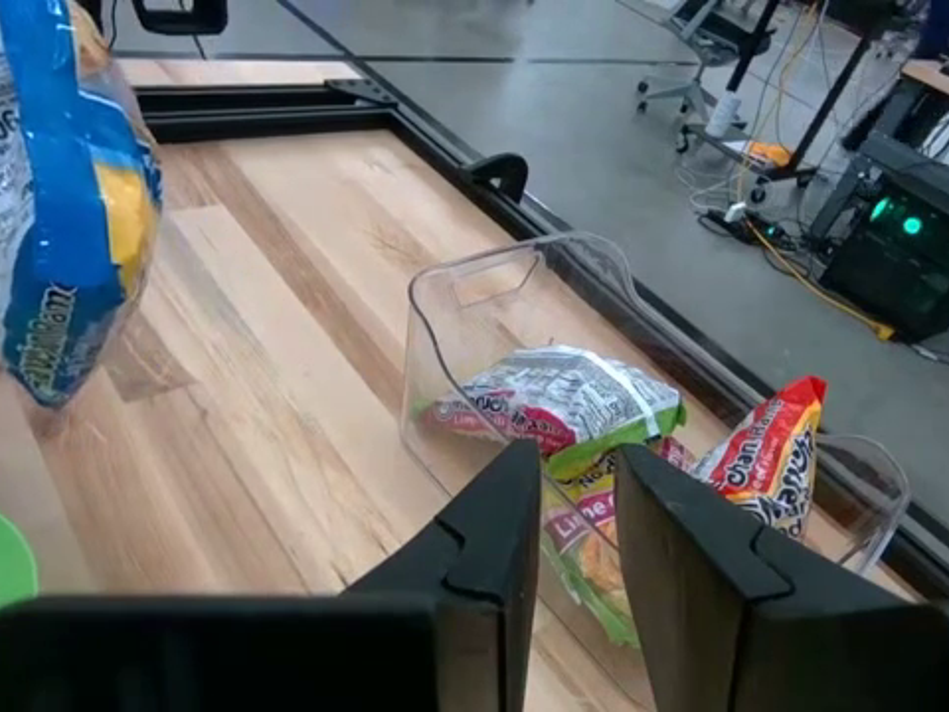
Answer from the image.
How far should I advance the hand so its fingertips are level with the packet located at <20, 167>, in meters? 0.076 meters
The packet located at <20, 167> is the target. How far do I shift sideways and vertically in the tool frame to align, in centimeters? Left 14.0 centimeters and up 4.5 centimeters
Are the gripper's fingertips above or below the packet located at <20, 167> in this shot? Below
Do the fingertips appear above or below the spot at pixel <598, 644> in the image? Above
